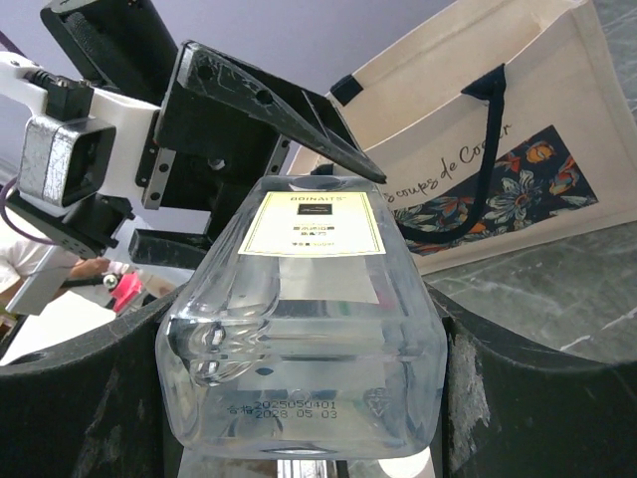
nearer to lens (pixel (550, 258) / pixel (59, 112)) = Pixel (59, 112).
pixel (383, 277) distance from lens = 115 millimeters.
camera-to-pixel (508, 361) distance = 70 millimeters.
pixel (250, 104) range from camera = 213 millimeters.
depth of pixel (193, 426) = 95 millimeters.
